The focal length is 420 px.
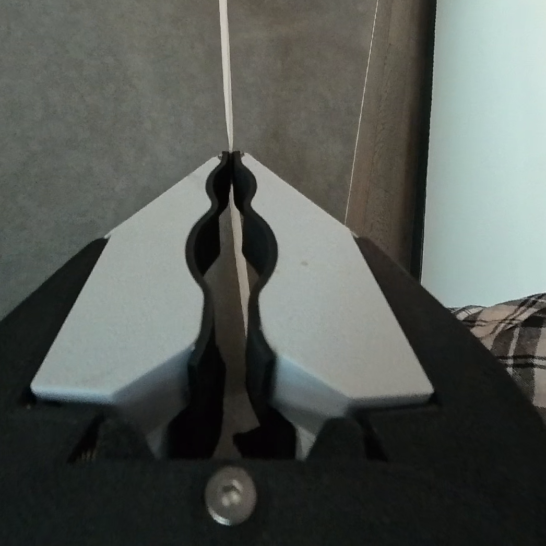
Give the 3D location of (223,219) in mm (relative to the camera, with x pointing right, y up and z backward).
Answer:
(-20, 22, -157)

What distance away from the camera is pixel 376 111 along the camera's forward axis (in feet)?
6.455

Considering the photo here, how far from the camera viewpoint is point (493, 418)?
6.9 centimetres

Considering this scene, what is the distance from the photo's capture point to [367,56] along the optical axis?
0.754 ft

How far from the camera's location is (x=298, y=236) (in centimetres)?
9.7

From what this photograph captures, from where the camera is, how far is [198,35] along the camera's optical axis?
16.2 centimetres

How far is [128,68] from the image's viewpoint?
0.465 ft

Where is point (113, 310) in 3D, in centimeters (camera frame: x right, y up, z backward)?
(-3.0, -0.6, -7.7)

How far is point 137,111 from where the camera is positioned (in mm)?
142

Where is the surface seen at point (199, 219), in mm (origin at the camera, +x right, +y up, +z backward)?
(-18, 14, -99)

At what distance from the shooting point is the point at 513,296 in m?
1.610

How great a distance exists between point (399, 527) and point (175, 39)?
16.9 centimetres

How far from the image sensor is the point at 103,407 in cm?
6.5
